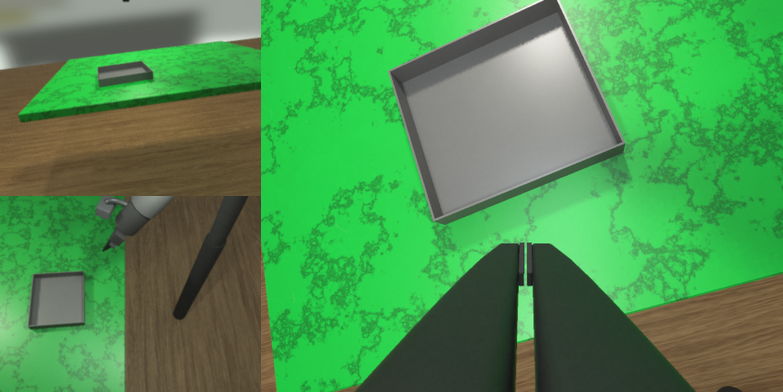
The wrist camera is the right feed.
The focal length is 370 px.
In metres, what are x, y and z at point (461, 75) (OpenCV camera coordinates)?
(-0.073, -0.146, 0.452)

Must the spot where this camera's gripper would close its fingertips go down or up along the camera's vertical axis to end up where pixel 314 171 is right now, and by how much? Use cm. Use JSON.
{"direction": "up", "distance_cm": 4.8}

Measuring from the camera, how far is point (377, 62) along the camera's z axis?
48.4 centimetres

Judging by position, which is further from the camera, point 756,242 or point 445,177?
point 445,177

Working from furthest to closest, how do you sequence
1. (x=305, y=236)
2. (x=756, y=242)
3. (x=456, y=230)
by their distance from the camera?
(x=305, y=236), (x=456, y=230), (x=756, y=242)

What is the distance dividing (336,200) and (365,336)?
0.164m

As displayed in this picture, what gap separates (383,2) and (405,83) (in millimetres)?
129

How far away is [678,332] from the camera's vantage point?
106.8 cm

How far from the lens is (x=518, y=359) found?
3.733ft

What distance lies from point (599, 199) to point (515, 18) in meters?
0.228

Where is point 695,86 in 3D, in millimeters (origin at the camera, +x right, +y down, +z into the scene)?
(185, -117, 399)

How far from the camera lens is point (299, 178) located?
0.473 metres

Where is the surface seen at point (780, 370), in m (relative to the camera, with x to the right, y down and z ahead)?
(0.693, 0.468, 1.004)

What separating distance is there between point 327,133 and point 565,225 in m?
0.325

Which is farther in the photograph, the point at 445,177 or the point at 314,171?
the point at 314,171

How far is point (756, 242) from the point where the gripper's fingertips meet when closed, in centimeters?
32.5

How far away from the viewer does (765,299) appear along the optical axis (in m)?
1.041

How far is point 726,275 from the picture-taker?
0.359 metres

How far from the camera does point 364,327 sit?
0.419 metres

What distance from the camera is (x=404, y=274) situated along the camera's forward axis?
422 millimetres

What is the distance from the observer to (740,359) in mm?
1026

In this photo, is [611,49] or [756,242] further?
[611,49]

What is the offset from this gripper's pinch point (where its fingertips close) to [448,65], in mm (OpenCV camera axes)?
(-91, -177, 333)

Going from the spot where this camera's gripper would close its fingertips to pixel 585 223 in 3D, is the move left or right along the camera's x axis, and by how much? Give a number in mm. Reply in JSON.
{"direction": "right", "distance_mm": 65}

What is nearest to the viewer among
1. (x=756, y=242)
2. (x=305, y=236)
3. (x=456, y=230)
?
(x=756, y=242)

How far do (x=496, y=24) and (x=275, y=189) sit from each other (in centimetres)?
34.5

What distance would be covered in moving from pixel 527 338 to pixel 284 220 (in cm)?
33.4
